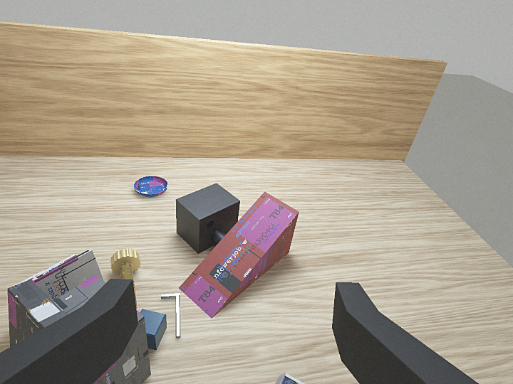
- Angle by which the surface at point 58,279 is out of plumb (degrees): 17
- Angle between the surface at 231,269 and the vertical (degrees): 63
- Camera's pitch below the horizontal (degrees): 35
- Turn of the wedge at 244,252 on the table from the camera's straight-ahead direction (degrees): 36
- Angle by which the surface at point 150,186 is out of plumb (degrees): 90
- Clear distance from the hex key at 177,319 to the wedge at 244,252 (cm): 0.6
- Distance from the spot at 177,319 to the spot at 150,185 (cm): 30.4
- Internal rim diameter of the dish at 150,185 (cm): 5.9
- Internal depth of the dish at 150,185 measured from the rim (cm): 0.9
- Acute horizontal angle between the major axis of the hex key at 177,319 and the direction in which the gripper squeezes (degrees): 77
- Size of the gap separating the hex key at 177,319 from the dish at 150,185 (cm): 21.7
